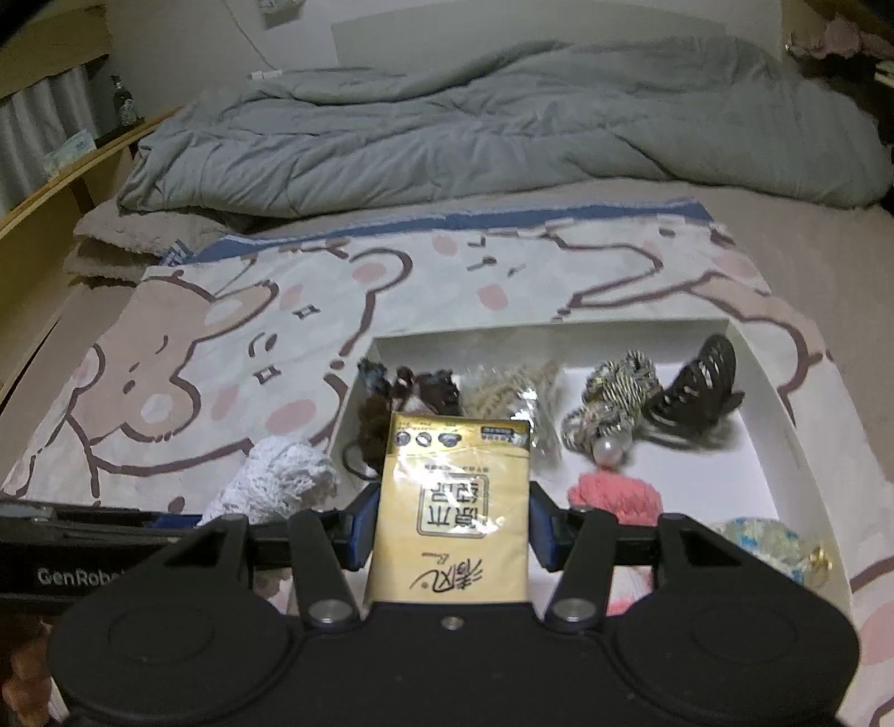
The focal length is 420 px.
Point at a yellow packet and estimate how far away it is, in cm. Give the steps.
Location: (451, 531)
Endpoints: (379, 507), (527, 509)
Size in pixels = √((527 - 379)² + (509 - 507)²) = 148 px
Real size ≈ 4.4 cm
Depth = focal length × real size / size in pixels = 420 × 4.4 / 148 = 12.5 cm
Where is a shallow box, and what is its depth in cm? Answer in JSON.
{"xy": [759, 473], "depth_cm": 24.9}
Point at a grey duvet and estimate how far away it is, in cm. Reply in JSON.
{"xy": [693, 109], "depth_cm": 62.2}
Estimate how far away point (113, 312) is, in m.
0.621
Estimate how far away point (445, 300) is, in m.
0.448
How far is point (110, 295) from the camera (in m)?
0.665
